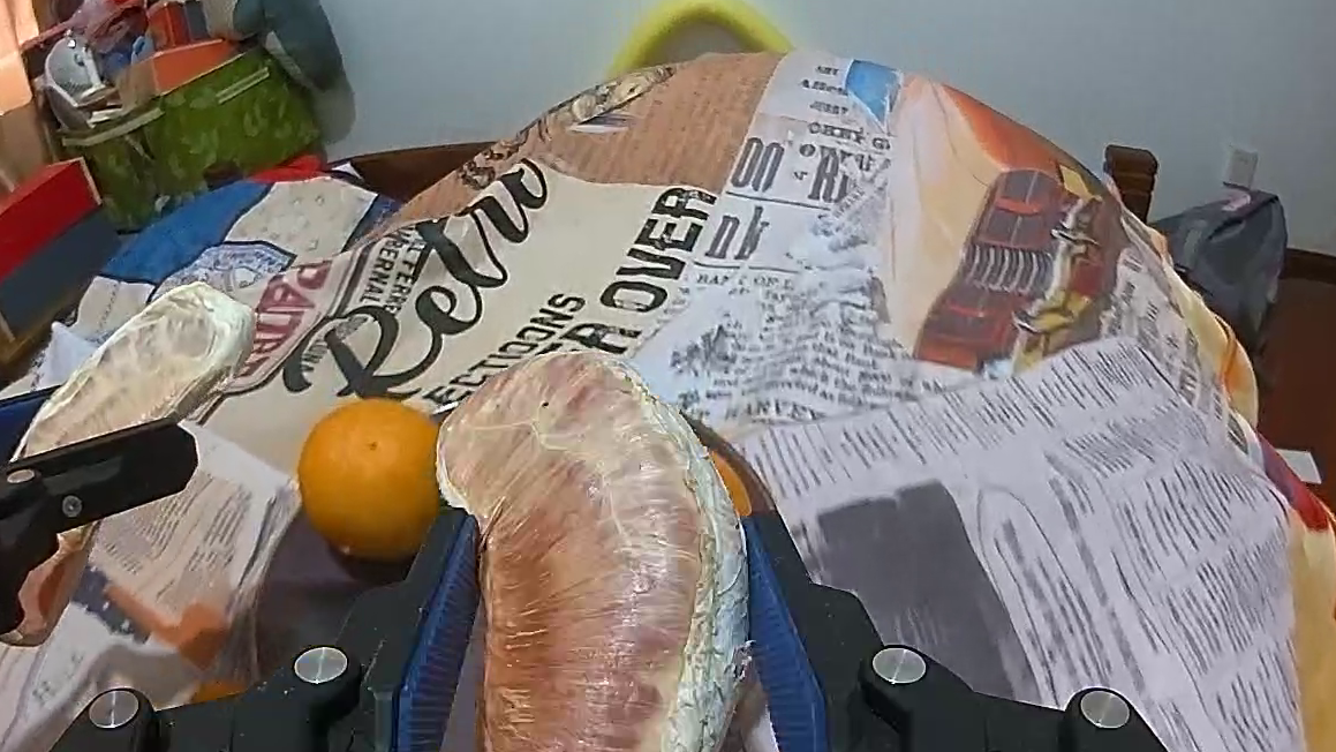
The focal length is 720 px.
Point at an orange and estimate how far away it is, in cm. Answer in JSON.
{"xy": [370, 476], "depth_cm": 24.7}
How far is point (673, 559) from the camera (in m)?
0.102
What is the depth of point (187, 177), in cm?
134.1
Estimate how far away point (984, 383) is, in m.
0.305
